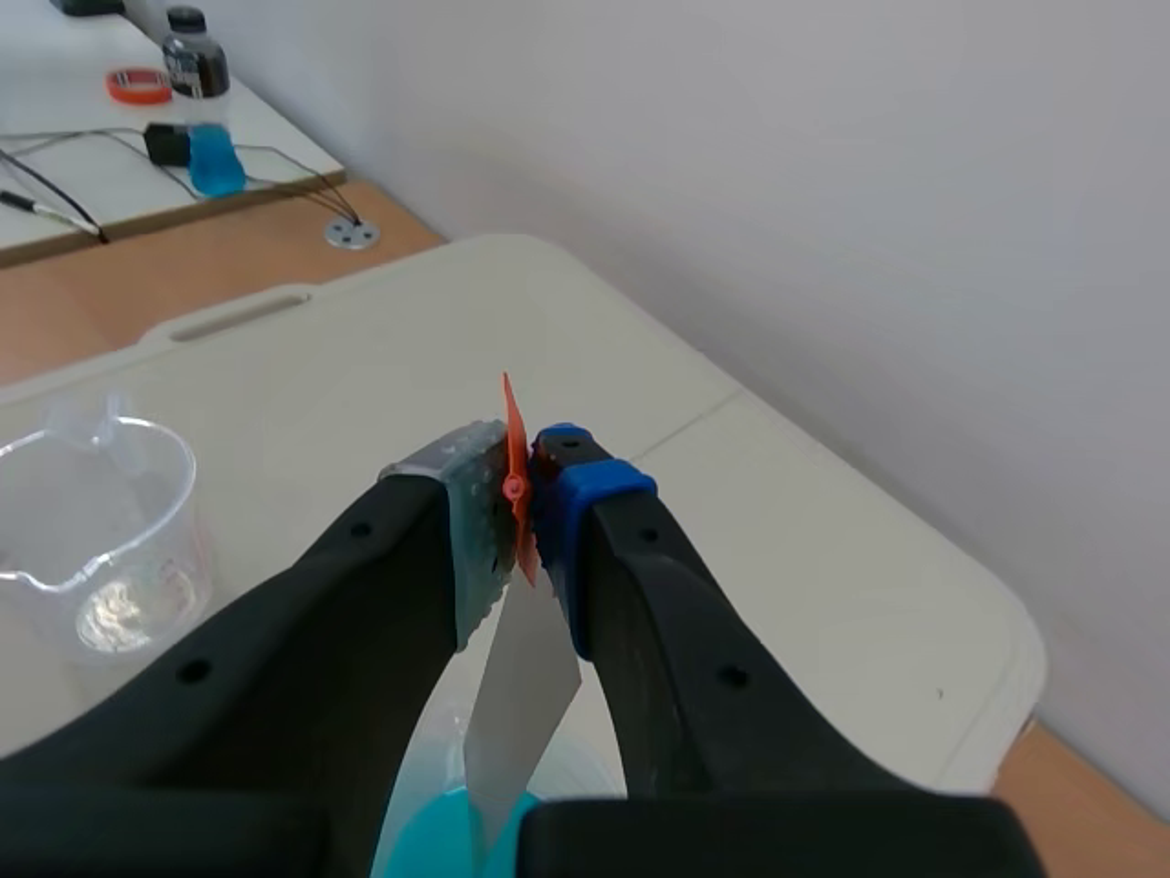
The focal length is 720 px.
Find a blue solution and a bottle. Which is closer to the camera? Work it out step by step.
Blue solution: at (216, 172), depth: about 95.1 cm
Bottle: at (196, 63), depth: about 83.9 cm
Compare the depths: 83.9 < 95.1
Closer: bottle
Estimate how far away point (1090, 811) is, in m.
0.619
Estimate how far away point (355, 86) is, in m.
0.994
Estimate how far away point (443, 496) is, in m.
0.102
